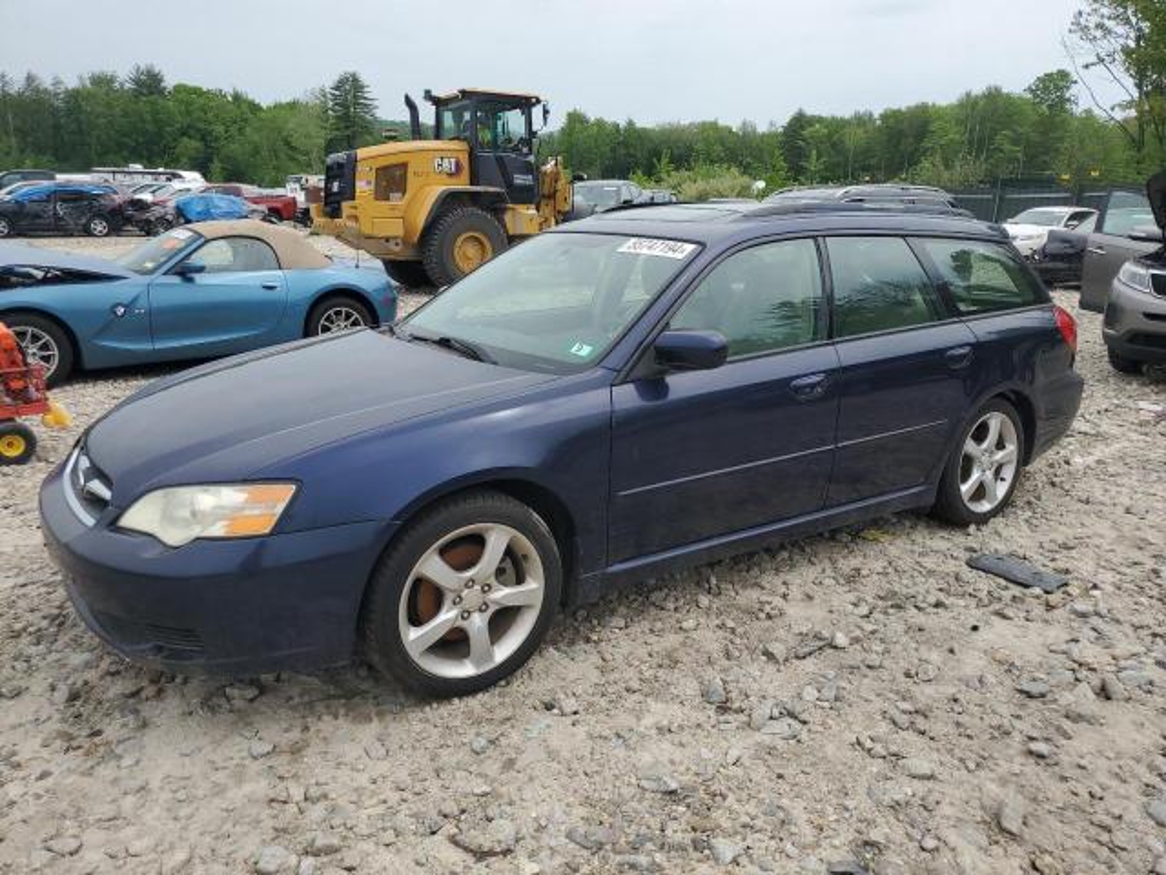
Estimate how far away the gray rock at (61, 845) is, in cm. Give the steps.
Edges: (45, 846), (82, 846)
Real size: about 9.6 cm
Apparent size = 82 - 45 = 37 px
Focal length: about 910 px
Depth = focal length * real size / apparent size = 910 * 9.6 / 37 = 236.1 cm
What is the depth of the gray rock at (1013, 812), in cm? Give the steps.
Edges: (1012, 793), (1012, 836)
Real size: about 11.7 cm
Apparent size = 836 - 793 = 43 px
Depth = focal length * real size / apparent size = 910 * 11.7 / 43 = 247.6 cm
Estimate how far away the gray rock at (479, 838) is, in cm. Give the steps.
Edges: (451, 842), (516, 829)
Real size: about 17.6 cm
Apparent size = sqrt((516 - 451)^2 + (842 - 829)^2) = 66 px
Depth = focal length * real size / apparent size = 910 * 17.6 / 66 = 242.7 cm
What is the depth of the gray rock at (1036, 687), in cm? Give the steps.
Edges: (1016, 689), (1051, 689)
Real size: about 12.1 cm
Apparent size = 1051 - 1016 = 35 px
Depth = focal length * real size / apparent size = 910 * 12.1 / 35 = 314.6 cm
